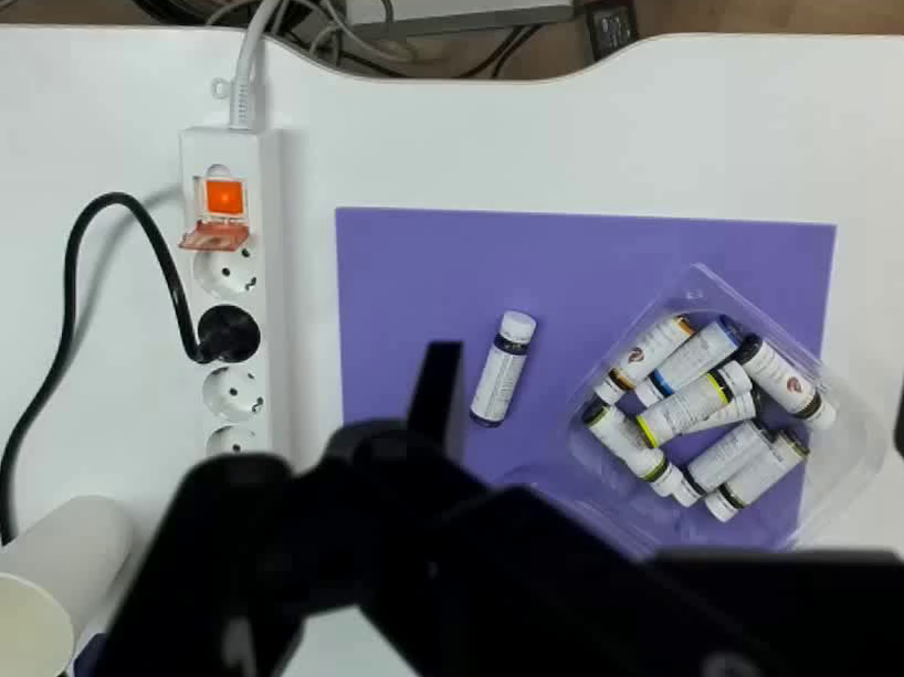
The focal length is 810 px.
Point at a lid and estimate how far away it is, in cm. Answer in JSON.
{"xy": [517, 325], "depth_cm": 52.4}
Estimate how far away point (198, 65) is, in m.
0.499
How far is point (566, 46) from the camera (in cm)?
140.1
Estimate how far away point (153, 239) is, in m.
0.505
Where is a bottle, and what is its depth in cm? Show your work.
Location: (503, 366)
Edge pixels: (483, 425), (521, 312)
Size in the image = sqrt((521 - 483)^2 + (425 - 312)^2) = 119 px
True size: about 8.1 cm
Distance = focal length * true size / size in the image = 810 * 8.1 / 119 = 55.1 cm
